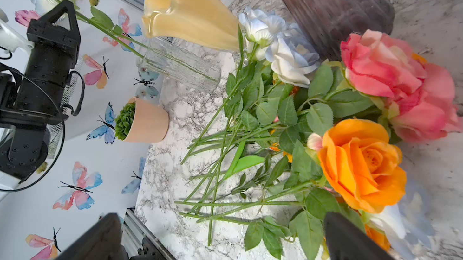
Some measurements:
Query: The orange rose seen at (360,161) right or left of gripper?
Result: right
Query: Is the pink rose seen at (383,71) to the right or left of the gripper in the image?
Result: right
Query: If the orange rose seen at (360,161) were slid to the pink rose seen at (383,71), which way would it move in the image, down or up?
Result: up
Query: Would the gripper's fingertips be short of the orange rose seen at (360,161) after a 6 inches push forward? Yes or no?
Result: no
